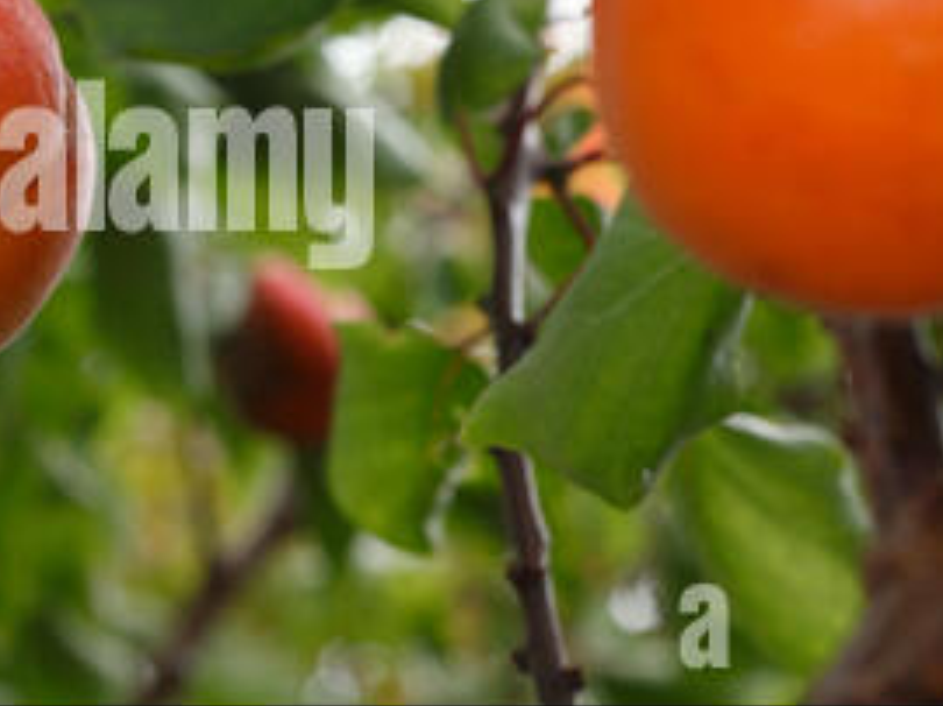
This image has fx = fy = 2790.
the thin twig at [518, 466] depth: 36 cm
